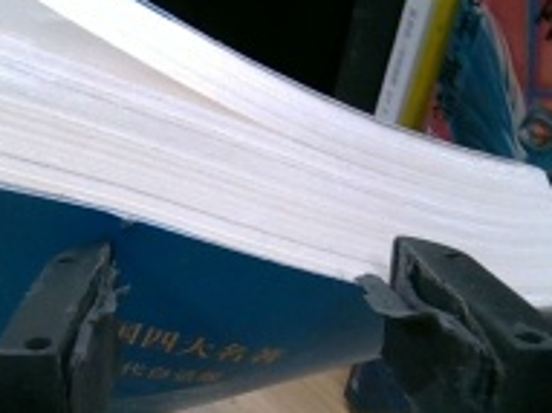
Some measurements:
Estimate how far the surface at (538, 59) lies from the surface at (475, 356) in the physical scene. Answer in millimetres. Just the number. 245
what depth is the surface at (171, 119) at
Answer in millimetres. Just the number. 131
I'd like the distance from the camera to the surface at (50, 296). Answer in millimetres. Just the number. 80
